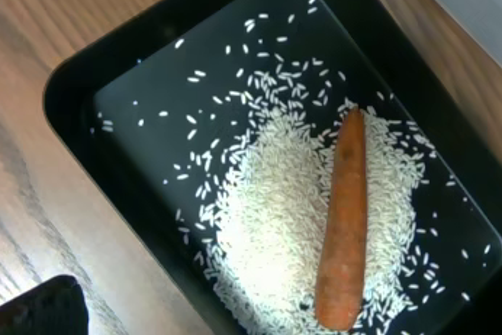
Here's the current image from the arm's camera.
Is the carrot near [341, 267] narrow enough for the robot's fingers, which open to 0.04 m? Return JSON.
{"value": true}
With the gripper camera fixed, should the carrot near [341, 267] be shifted right or left to centre it horizontally? Return JSON.
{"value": "left"}
